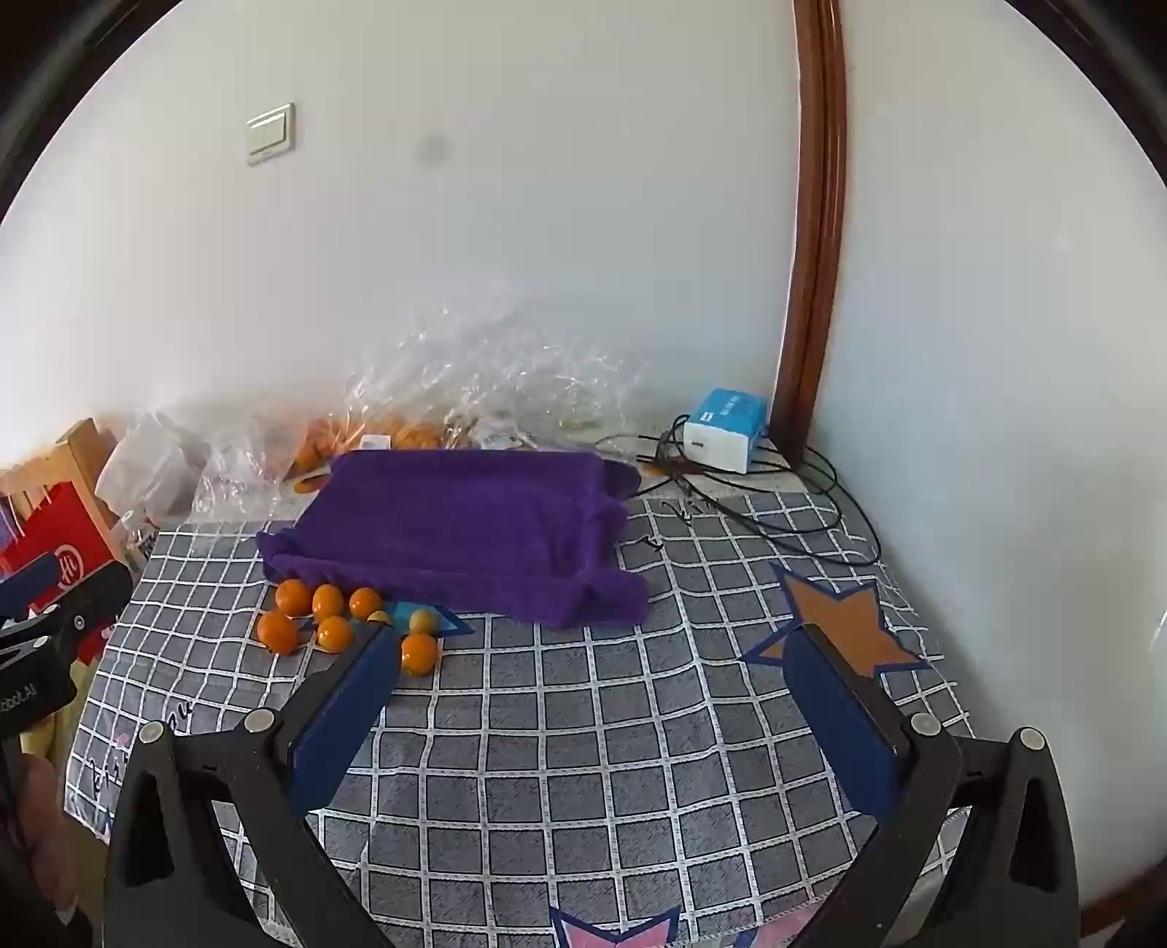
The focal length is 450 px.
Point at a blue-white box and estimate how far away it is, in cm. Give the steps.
Location: (723, 432)
Endpoints: (690, 416), (757, 440)
Size in the image = √((757 - 690)² + (440 - 416)²) = 71 px
Actual size ≈ 9.3 cm
Depth = focal length × actual size / size in the image = 450 × 9.3 / 71 = 58.9 cm
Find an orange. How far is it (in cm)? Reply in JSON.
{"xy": [277, 633], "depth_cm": 31.6}
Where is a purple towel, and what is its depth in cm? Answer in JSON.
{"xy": [516, 534], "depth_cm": 46.7}
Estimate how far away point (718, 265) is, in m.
0.584
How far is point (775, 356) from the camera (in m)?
0.674
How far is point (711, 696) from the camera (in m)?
0.307
